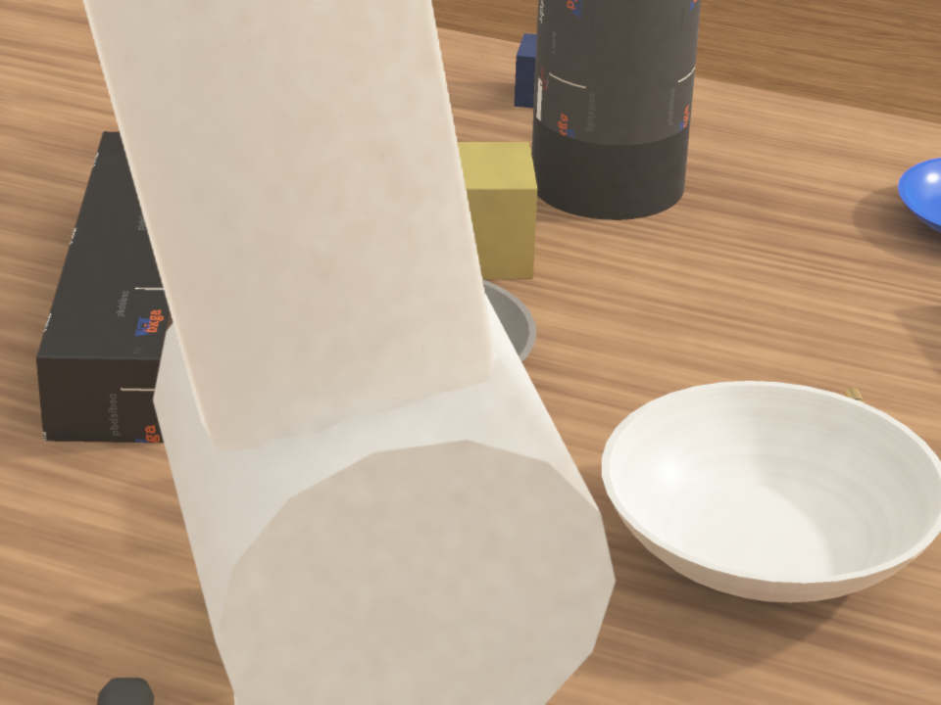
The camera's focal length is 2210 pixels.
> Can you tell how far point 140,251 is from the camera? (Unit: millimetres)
939 millimetres.
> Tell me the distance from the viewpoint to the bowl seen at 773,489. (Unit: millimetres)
867 millimetres.
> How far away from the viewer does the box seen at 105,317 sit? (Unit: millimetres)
892 millimetres.
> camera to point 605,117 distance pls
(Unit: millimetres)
1030 millimetres.
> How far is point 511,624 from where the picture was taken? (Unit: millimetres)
563 millimetres.
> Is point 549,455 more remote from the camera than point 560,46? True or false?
False.
